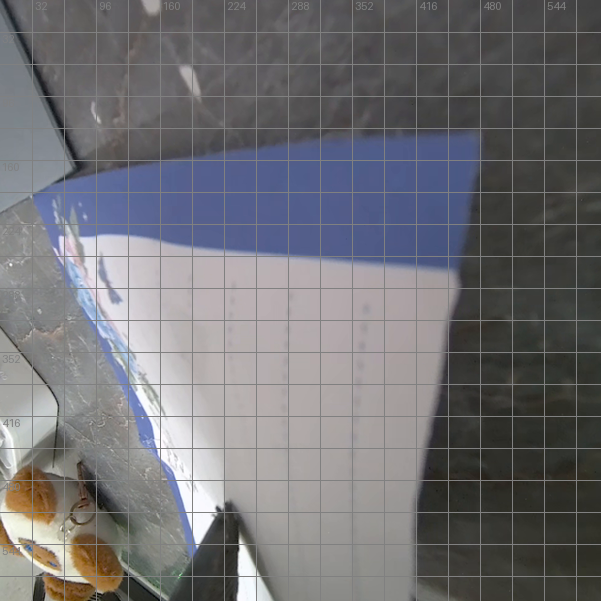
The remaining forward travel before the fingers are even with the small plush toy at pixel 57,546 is 7.9 cm.
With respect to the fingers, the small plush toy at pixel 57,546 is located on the left.
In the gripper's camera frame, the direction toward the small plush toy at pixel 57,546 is down.
